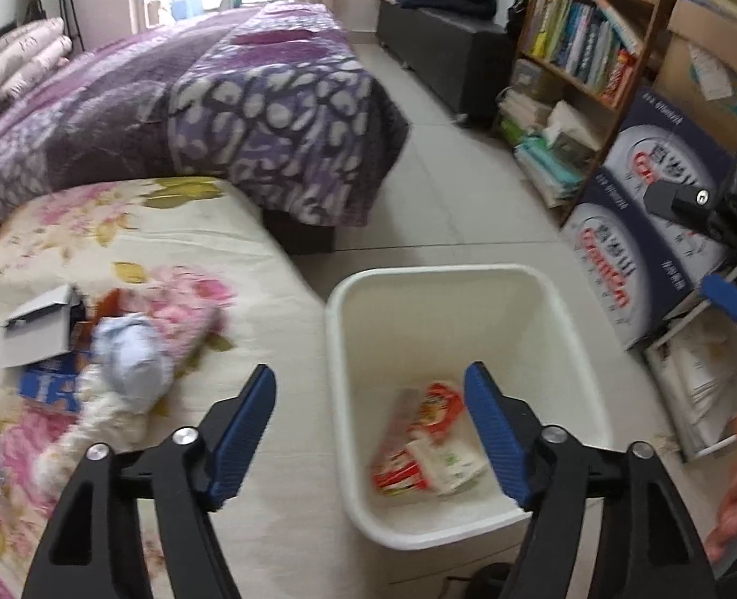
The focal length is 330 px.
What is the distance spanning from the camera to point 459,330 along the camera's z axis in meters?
0.35

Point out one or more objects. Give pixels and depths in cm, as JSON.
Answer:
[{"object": "white plastic bin", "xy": [426, 334], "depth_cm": 35.0}, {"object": "crumpled pale-blue wad", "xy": [134, 356], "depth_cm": 16.5}]

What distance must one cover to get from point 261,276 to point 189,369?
11.1 centimetres

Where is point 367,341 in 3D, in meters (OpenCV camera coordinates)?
(-0.001, 0.042, 0.334)

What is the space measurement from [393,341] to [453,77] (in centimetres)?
102.9

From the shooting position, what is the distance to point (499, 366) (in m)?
0.39

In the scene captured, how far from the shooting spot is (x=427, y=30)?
1.01 m

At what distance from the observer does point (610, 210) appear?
570 mm

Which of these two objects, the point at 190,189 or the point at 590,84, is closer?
the point at 190,189

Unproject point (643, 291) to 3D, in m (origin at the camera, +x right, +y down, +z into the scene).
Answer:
(0.568, -0.009, 0.507)

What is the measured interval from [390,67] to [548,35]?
3.404 ft

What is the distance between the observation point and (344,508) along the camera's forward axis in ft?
0.60

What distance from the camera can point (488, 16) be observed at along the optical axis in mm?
1077

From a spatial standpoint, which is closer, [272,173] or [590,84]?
[272,173]

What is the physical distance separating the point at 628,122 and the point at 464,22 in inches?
28.93

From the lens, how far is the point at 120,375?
0.16 metres

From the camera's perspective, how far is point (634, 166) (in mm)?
481

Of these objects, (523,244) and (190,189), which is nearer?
(190,189)
